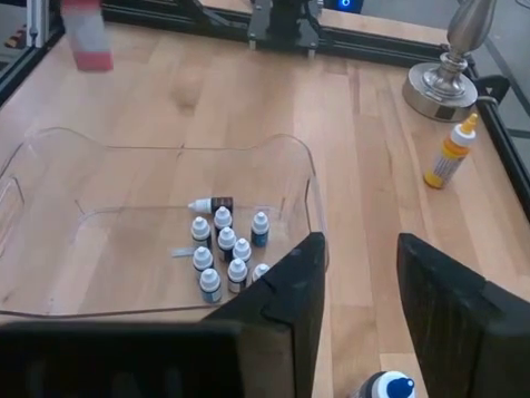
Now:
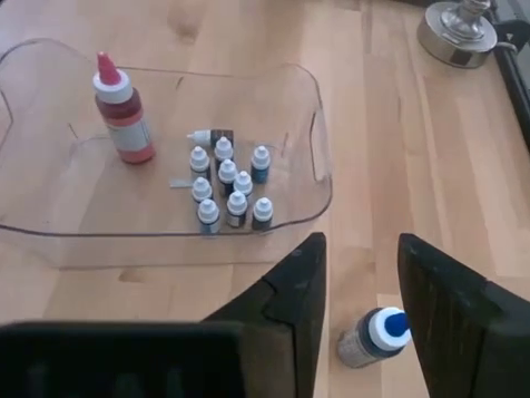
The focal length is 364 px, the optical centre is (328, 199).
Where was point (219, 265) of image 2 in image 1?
hidden
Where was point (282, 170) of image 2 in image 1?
[280, 233]
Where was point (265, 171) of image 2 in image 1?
[264, 235]
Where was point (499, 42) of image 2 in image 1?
[480, 97]
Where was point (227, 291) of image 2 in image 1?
hidden
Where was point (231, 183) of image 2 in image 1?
[230, 250]
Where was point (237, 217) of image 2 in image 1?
[238, 284]
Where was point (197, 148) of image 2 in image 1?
[198, 219]
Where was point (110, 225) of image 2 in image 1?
[113, 299]
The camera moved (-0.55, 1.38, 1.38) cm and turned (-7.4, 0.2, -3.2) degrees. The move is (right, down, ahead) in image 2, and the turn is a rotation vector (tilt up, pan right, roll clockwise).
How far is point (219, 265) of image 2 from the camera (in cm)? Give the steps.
Same point in image 1: hidden, so can't triangulate
Estimated depth ≈ 33.2 cm
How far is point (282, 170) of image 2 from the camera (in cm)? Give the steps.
Same point in image 1: (280, 233)
Lens distortion: small
Without the rotation = (280, 233) rotated by (7.4, -0.2, 3.2) degrees = (278, 183)
Disparity in y = 183 - 170 = 13 px
Pixels from centre = 183 - 199 = -16 px
Depth = (focal length * move down - pixels from centre * move ahead) / disparity = (364 * 1.38 - (-16) * 1.38) / 13 = (502.32 - (-22.08)) / 13 = 524.4 / 13 = 40.3 cm
